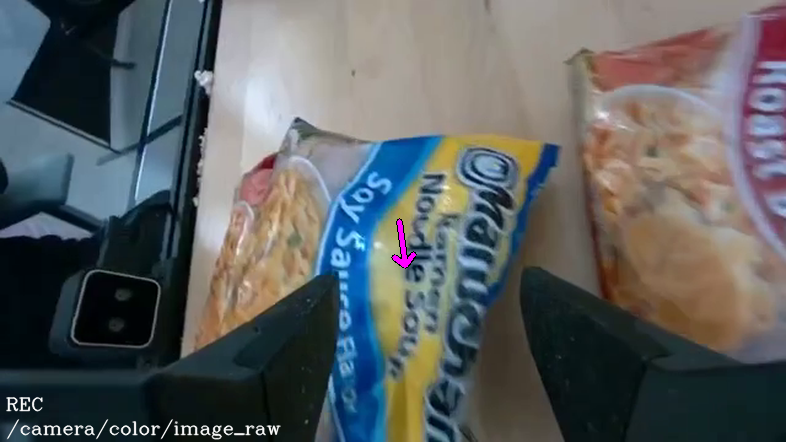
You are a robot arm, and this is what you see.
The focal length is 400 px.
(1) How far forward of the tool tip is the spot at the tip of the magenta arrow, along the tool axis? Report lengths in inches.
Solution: 0.4 inches
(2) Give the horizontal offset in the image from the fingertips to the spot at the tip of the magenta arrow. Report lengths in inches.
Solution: left: 0.3 inches
